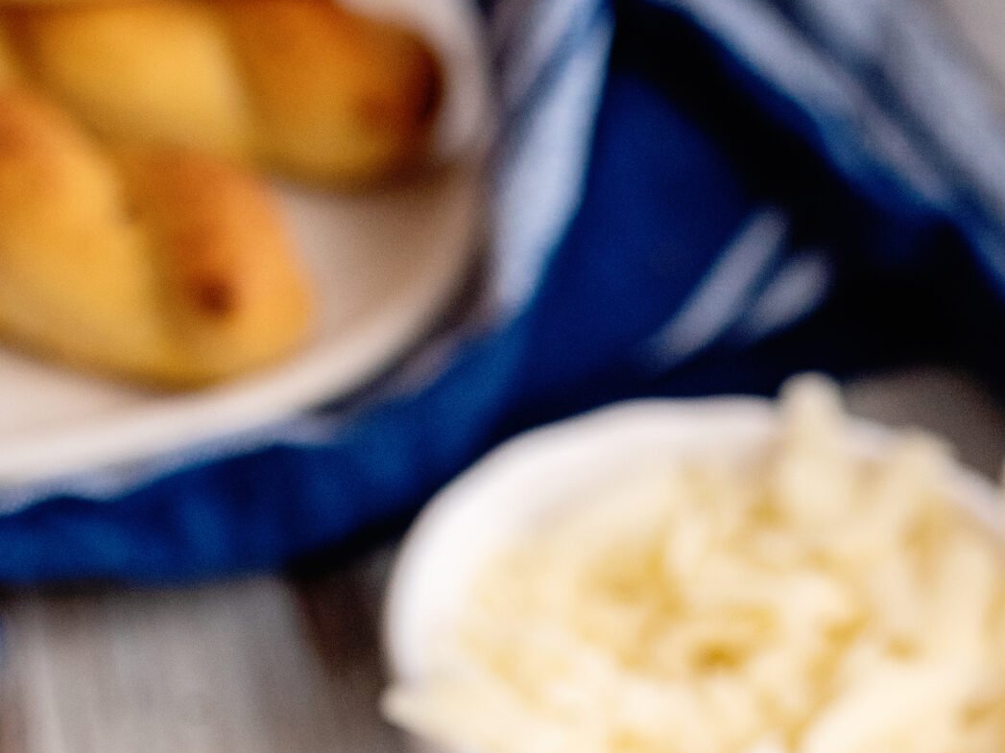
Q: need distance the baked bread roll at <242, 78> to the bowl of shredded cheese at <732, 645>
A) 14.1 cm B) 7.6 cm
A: A
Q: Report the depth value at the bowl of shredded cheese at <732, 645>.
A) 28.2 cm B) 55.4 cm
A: B
